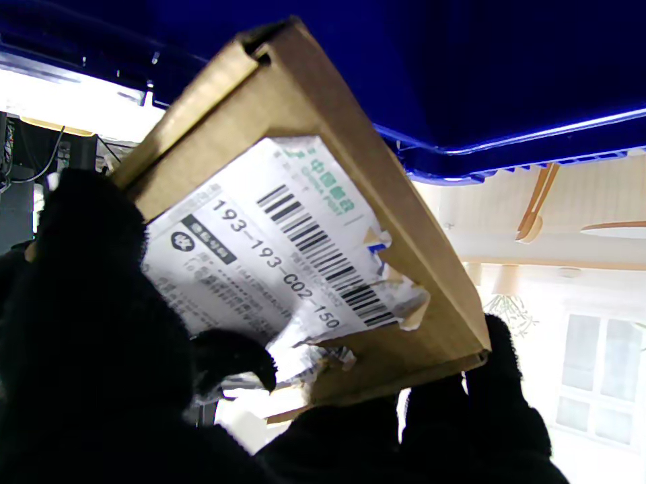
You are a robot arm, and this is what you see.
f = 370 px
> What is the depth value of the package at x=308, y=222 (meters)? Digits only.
0.090
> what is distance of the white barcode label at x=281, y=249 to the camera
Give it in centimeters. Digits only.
9.6
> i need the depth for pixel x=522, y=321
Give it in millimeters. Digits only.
508
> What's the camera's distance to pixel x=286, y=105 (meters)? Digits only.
0.075
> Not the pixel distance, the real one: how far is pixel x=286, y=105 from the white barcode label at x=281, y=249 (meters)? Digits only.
0.036
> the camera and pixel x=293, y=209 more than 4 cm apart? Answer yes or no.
yes
